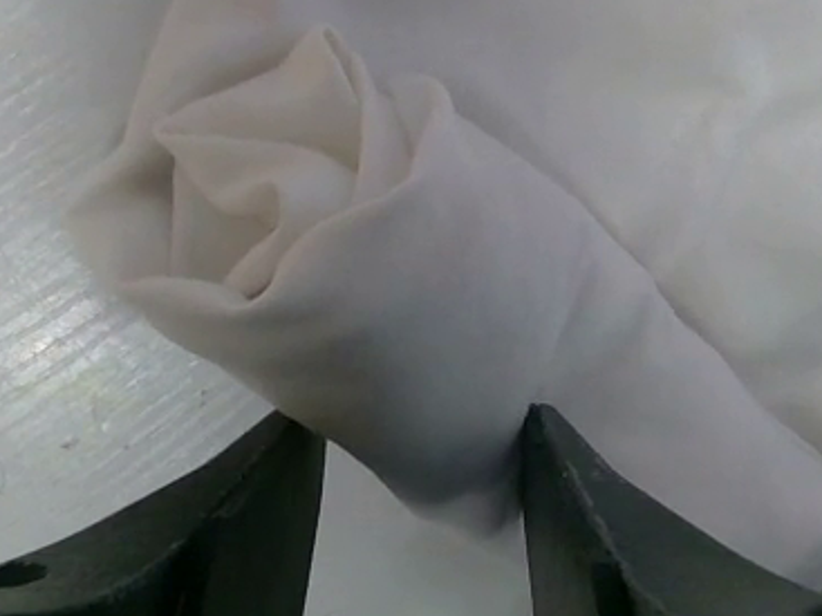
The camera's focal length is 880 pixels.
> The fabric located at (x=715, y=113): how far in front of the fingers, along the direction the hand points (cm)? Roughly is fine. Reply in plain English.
In the pointing direction, the distance still to close between the jaws and the fabric located at (x=715, y=113) is 6 cm.
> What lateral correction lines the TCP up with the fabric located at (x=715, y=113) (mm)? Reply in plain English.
The left/right gap between the gripper fingers and the fabric located at (x=715, y=113) measures 56 mm to the right.
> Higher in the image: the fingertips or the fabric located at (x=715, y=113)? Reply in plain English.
The fabric located at (x=715, y=113) is higher in the image.
